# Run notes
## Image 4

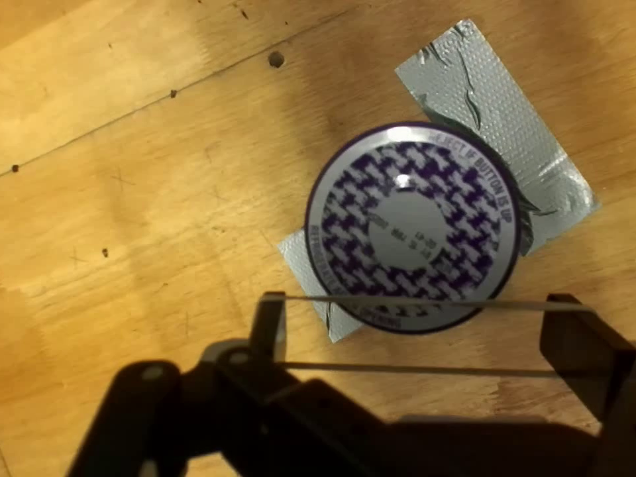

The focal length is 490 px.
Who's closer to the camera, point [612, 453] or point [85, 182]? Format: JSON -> {"estimate": "point [612, 453]"}
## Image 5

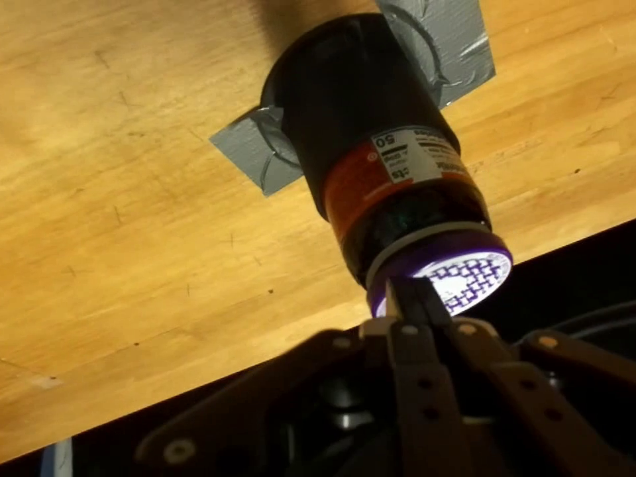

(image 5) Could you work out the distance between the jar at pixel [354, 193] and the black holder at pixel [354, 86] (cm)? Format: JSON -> {"estimate_cm": 5.7}
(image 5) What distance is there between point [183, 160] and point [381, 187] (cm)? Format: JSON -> {"estimate_cm": 14.6}
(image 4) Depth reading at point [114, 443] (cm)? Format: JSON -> {"estimate_cm": 8.7}
